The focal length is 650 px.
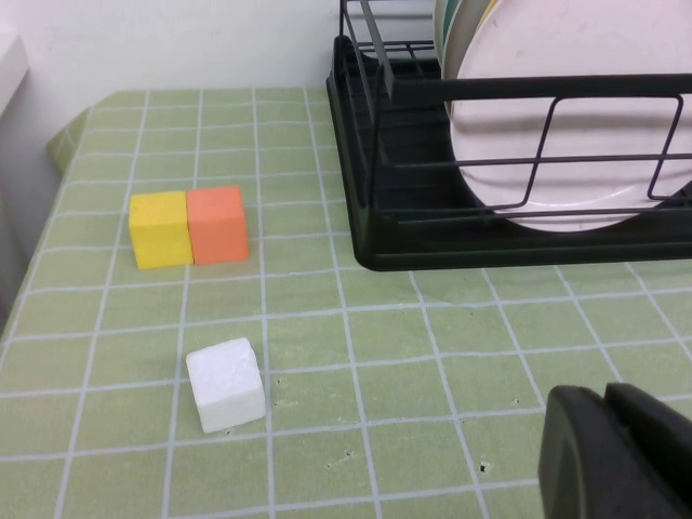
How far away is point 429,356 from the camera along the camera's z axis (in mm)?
389

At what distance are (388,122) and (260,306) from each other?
0.258m

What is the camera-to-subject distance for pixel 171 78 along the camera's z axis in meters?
0.666

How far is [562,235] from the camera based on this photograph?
45.3cm

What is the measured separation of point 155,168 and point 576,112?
1.093 feet

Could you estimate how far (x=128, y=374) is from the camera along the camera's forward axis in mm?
375

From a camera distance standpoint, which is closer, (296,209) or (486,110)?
(486,110)

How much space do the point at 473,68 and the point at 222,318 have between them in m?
0.228

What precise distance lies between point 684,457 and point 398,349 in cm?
30.7

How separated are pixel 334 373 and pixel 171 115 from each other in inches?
14.15

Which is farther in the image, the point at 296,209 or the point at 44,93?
the point at 44,93

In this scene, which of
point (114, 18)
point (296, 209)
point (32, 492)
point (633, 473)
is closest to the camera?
point (633, 473)

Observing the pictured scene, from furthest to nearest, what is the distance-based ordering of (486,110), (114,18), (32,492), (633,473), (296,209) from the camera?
1. (114,18)
2. (296,209)
3. (486,110)
4. (32,492)
5. (633,473)

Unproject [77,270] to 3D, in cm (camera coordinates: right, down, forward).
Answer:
(-17.9, 0.1, 44.5)

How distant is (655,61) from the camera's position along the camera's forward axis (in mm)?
436

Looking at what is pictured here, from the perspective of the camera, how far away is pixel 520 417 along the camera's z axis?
0.356 m

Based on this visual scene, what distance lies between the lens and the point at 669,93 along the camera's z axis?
38.2 cm

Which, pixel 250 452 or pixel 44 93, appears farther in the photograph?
pixel 44 93

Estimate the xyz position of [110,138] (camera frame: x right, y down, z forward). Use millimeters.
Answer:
(-207, -116, 587)

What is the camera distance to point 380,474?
0.328 meters

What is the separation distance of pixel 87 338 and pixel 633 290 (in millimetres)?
350

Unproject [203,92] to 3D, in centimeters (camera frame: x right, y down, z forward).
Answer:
(-14.1, -17.9, 66.6)

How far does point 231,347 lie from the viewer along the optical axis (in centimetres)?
35.1
